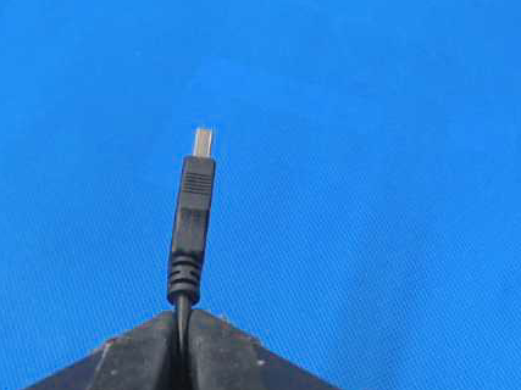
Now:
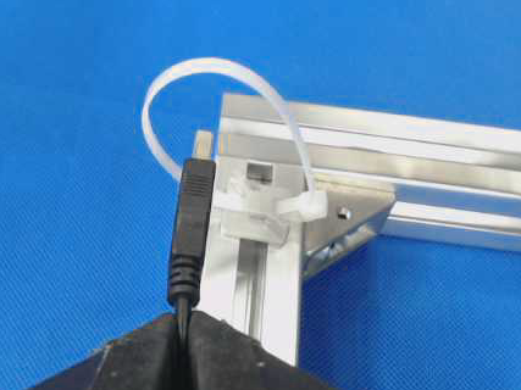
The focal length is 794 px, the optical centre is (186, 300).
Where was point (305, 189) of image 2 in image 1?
out of view
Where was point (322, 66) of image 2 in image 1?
out of view
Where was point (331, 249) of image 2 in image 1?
out of view
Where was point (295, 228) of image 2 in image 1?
out of view
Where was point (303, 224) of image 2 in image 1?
out of view
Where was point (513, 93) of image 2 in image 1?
out of view
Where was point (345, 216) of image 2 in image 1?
out of view
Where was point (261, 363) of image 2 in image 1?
on the gripper
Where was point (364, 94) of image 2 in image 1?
out of view
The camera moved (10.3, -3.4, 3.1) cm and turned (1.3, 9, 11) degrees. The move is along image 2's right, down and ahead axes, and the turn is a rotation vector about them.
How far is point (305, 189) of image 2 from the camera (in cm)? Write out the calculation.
Same point in image 1: out of view, so can't triangulate
Estimated depth ≈ 22.7 cm
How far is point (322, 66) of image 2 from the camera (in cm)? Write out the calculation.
Same point in image 1: out of view, so can't triangulate
Estimated depth ≈ 28.7 cm
